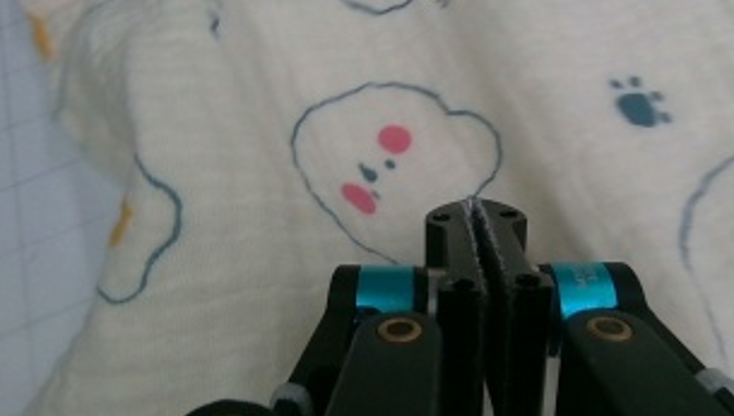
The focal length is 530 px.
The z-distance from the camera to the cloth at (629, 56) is 0.130 meters.
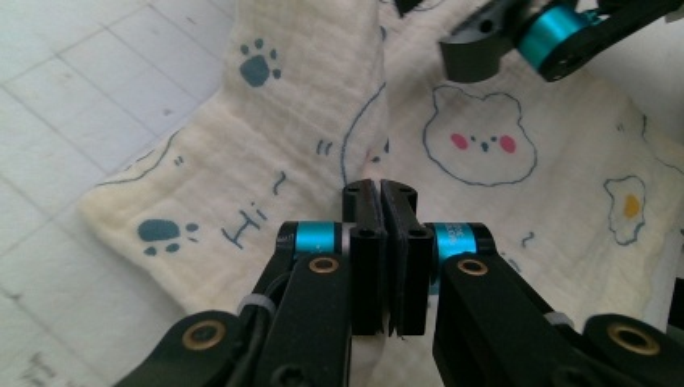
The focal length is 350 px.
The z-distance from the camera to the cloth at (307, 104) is 0.104 meters.
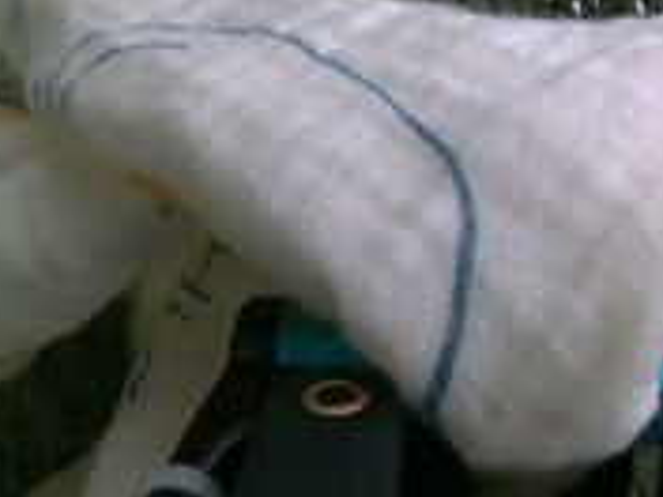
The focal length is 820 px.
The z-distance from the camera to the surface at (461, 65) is 0.084 meters.
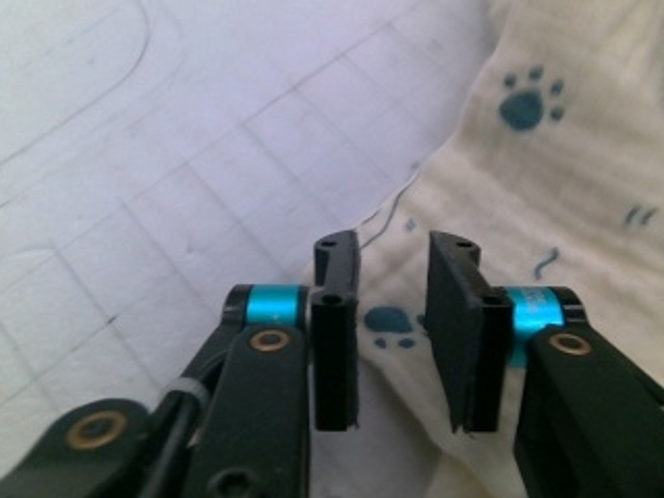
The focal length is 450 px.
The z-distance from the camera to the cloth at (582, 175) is 0.107 meters.
